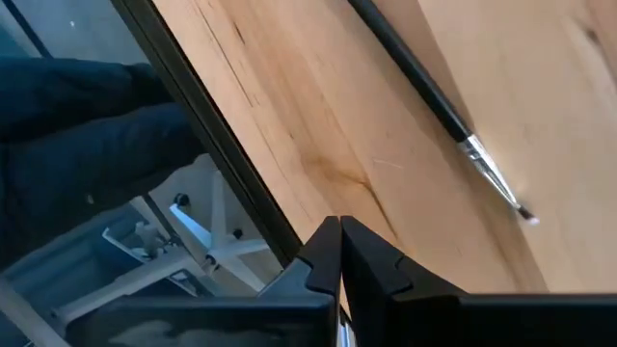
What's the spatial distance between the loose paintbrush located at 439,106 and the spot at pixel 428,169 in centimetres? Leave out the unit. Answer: 2.6
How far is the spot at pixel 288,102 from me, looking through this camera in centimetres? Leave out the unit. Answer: 13.7
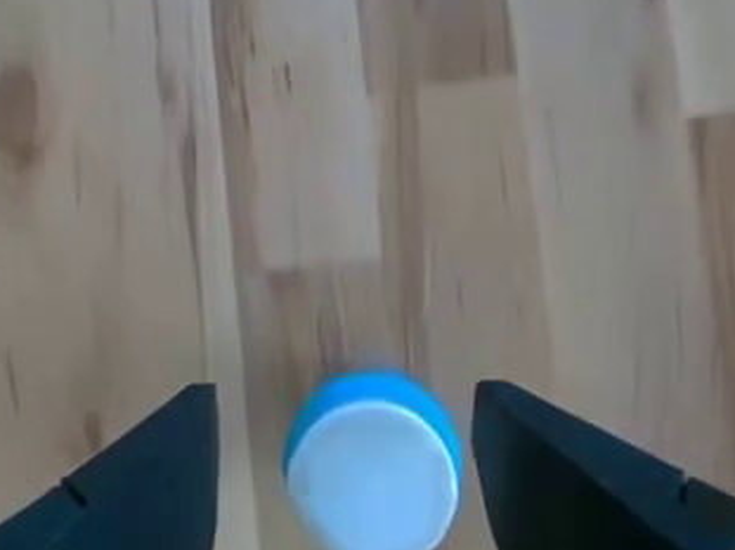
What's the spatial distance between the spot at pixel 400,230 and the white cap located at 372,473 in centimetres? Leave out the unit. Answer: 11.4
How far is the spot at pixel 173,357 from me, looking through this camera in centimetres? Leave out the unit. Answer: 22.1
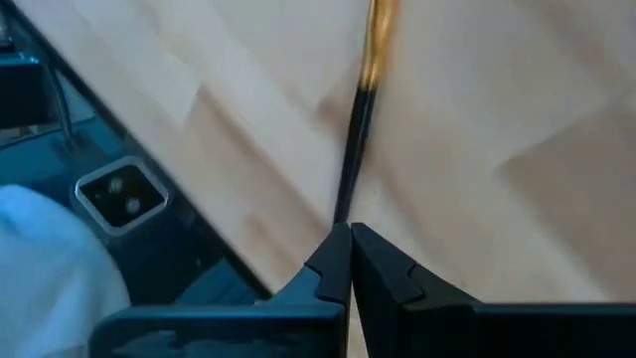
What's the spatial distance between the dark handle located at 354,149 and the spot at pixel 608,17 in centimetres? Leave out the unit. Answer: 9.2
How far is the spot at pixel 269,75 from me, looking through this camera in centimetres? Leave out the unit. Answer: 15.3
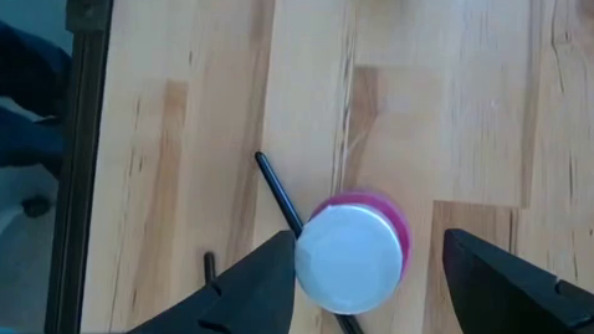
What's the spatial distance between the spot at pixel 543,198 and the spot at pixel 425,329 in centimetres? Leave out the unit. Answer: 8.3
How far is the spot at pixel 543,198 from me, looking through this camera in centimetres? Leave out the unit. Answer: 17.4
